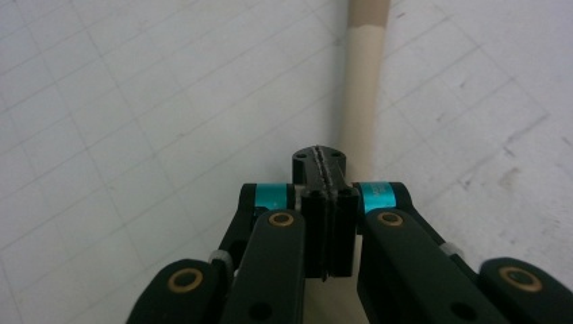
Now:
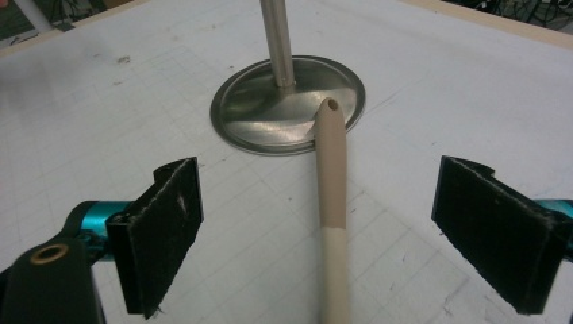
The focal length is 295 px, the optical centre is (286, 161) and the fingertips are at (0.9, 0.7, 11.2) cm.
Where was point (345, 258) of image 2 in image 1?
[379, 74]
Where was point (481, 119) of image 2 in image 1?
out of view
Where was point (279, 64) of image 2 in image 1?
out of view
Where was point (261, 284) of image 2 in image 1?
[262, 98]
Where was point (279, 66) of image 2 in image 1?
out of view
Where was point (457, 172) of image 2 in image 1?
out of view
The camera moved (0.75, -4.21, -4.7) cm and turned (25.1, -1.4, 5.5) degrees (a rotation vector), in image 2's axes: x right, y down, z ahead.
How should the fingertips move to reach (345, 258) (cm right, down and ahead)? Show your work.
Same point in image 1: (379, 74)
Lens distortion: small
With the camera's turn undone = (379, 74) rotated by (-25.1, 1.4, -5.5) degrees = (381, 197)
Shift in y = 197 - 258 = -61 px
Pixels from centre = 197 - 161 = 36 px
Depth = (focal length * move down - pixels from centre * move ahead) / shift = (295 * (-4.21) - 36 * (-4.7)) / (-61) = (-1241.95 - (-169.2)) / (-61) = -1072.75 / (-61) = 17.6 cm
Right of the camera = (x - centre x) * depth / focal length = (345 - 286) * 17.6 / 295 = 3.5 cm
Down from the camera = (y - centre y) * depth / focal length = (258 - 161) * 17.6 / 295 = 5.8 cm
Offset = (right, down, depth) - fingertips = (3.5, 5.8, 17.6) - (0.9, 0.7, 11.2) = (2.6, 5.1, 6.4) cm
Between the fingers? no
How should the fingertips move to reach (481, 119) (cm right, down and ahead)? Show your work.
Same point in image 1: out of view, so can't triangulate
Estimated depth ≈ 23.6 cm
Right of the camera ≈ 15.8 cm
Down from the camera ≈ -3.4 cm
Offset = (right, down, depth) - fingertips = (15.8, -3.4, 23.6) - (0.9, 0.7, 11.2) = (14.9, -4.1, 12.4) cm
Between the fingers? no
